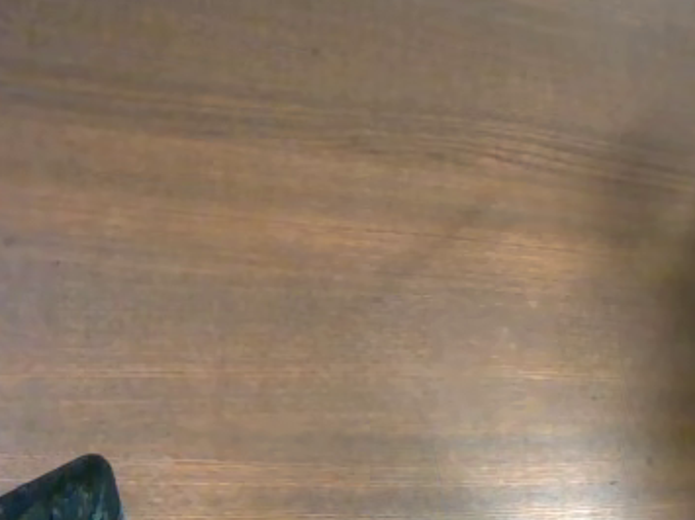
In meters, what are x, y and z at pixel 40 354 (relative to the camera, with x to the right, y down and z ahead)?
(-0.185, 0.058, 0.413)

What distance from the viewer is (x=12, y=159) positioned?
0.444 m

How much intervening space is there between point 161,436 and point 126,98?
23.3cm

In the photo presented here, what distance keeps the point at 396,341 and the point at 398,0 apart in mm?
287

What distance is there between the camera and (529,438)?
1.473 ft

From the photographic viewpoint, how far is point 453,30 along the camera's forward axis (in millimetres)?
537

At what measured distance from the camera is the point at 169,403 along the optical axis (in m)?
0.417

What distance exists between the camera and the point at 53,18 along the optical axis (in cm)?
47.6

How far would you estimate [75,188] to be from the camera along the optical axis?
44.5 cm

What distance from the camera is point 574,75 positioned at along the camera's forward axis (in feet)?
1.796

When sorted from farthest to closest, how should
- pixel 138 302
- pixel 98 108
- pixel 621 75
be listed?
pixel 621 75, pixel 98 108, pixel 138 302

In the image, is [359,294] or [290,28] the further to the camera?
[290,28]

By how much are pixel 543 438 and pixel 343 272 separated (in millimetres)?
191

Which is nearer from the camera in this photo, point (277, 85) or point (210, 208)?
point (210, 208)

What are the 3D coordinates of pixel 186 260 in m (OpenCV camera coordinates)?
(-0.105, 0.001, 0.444)

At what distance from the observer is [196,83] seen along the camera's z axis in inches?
18.95

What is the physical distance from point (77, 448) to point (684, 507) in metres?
0.429

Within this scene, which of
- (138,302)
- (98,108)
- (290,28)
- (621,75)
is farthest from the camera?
(621,75)

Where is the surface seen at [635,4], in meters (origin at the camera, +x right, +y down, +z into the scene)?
(0.278, -0.248, 0.585)

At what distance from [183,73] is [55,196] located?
0.407ft

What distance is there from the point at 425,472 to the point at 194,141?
28.2 centimetres

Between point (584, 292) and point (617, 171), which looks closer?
point (584, 292)

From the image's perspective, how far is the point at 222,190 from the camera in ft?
1.516
